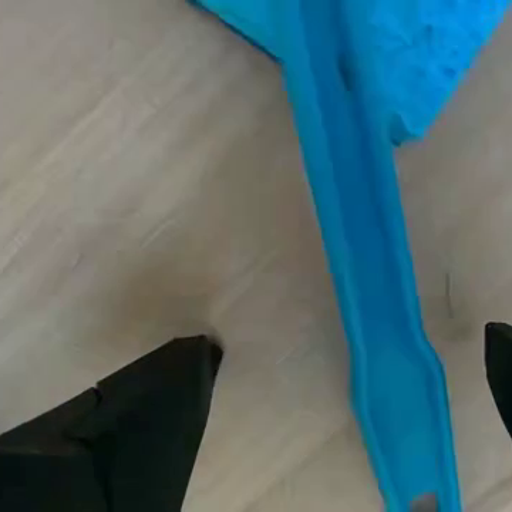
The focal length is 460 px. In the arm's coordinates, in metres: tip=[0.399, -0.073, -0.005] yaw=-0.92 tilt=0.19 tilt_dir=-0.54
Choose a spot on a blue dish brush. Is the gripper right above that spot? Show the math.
Blue dish brush: at (359, 270)
Spot straight below the gripper: (344, 340)
Error right in the image ≈ -0.001 m
Error up in the image ≈ 0.021 m
Image right, in the arm's axes = (cos(yaw), sin(yaw)) = (cos(-0.92), sin(-0.92)) = (0.606, -0.796)
Image up, in the arm's axes = (-sin(yaw), cos(yaw)) = (0.796, 0.606)
Move = error right × image right + error up × image up = -0.001 × (0.606, -0.796) + 0.021 × (0.796, 0.606) = (0.016, 0.014) m
New position = tip + move = (0.399, -0.073) + (0.016, 0.014) = (0.415, -0.059) m
Length of the move = √(0.016² + 0.014²) = 0.021 m
Lined up (within 0.02 m)? 0.021 ≥ 0.02, so no
